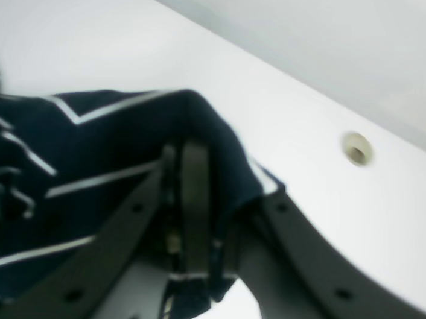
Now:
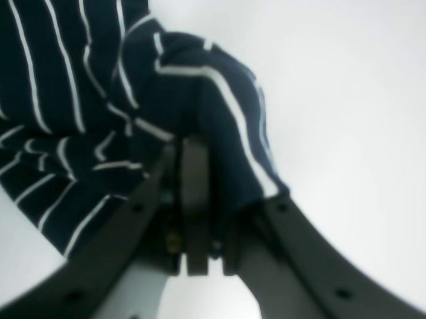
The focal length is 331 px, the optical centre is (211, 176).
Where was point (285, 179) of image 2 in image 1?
hidden
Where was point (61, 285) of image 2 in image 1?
on the gripper
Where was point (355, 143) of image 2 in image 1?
hidden
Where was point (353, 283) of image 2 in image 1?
on the gripper
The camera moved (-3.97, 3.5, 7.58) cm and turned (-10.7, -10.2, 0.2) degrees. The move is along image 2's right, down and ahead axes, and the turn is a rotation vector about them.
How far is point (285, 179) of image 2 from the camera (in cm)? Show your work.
Same point in image 1: hidden, so can't triangulate
Depth ~ 29.2 cm
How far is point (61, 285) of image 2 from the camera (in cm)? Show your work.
Same point in image 1: it moves with the camera, so can't triangulate
Depth ~ 6.0 cm
